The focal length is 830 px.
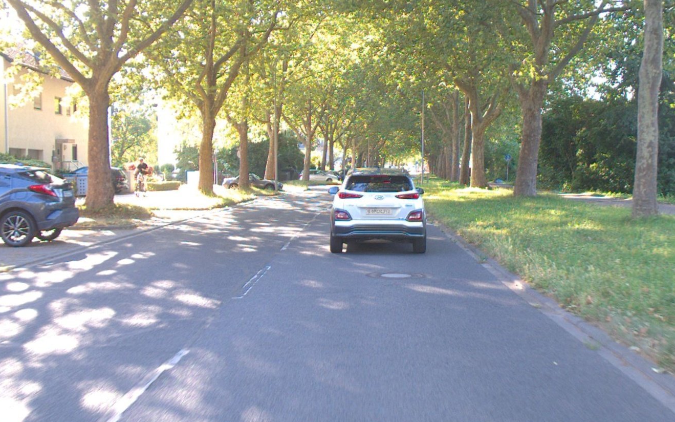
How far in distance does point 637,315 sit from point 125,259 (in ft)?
30.1

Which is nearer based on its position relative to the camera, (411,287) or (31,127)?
(411,287)

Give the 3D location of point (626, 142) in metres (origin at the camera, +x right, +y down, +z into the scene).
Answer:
(15.22, -3.43, 42.81)

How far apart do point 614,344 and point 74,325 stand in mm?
5157

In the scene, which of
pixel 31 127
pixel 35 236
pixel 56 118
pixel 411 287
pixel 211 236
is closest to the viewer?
pixel 411 287

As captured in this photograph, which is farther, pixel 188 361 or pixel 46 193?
pixel 46 193

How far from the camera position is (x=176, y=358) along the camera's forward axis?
22.8 feet

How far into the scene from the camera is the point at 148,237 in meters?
18.5

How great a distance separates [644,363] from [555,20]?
3085 cm

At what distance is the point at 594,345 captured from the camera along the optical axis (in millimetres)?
7306

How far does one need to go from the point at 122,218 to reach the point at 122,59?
14.9ft

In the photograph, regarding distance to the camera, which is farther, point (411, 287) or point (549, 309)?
point (411, 287)

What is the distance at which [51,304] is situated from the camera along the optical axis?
385 inches

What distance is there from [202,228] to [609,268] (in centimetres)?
1308

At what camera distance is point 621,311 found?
824 cm

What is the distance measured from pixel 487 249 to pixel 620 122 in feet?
98.1

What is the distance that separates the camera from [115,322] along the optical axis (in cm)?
859

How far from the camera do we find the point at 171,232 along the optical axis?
20.4 metres

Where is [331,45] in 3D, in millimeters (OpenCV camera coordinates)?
(-392, -11270, 58698)

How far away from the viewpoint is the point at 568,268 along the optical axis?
1138 cm

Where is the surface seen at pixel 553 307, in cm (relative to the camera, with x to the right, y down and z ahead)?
(254, 107, 965)

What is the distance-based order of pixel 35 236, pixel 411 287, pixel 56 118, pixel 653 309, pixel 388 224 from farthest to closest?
pixel 56 118, pixel 35 236, pixel 388 224, pixel 411 287, pixel 653 309

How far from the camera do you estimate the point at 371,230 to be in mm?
14484
